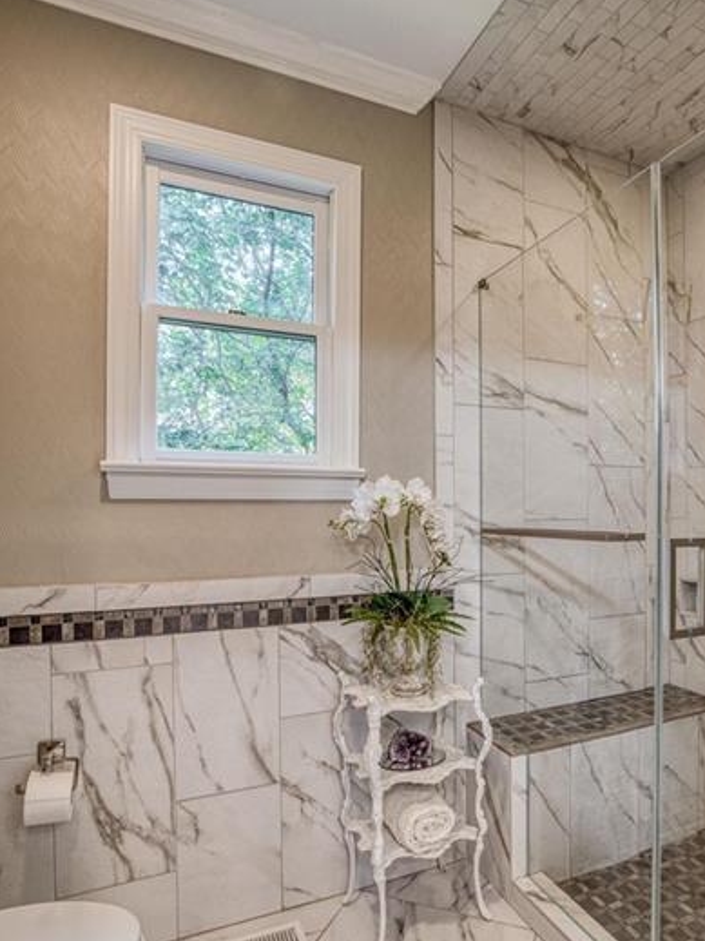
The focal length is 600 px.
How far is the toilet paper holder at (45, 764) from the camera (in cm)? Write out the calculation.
Opposite edges: (16, 785), (76, 785)
Real size: about 15.5 cm
Size in the image = 76 - 16 = 60 px
Depth = focal length * real size / size in the image = 600 * 15.5 / 60 = 155.0 cm
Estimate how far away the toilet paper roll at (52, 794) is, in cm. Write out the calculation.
Opposite edges: (74, 762), (24, 827)
Real size: about 19.5 cm
Size in the image = sqrt((74 - 24)^2 + (827 - 762)^2) = 82 px
Depth = focal length * real size / size in the image = 600 * 19.5 / 82 = 142.7 cm
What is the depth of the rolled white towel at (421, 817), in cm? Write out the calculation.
Opposite edges: (384, 822), (457, 822)
Real size: about 21.1 cm
Size in the image = 457 - 384 = 73 px
Depth = focal length * real size / size in the image = 600 * 21.1 / 73 = 173.4 cm
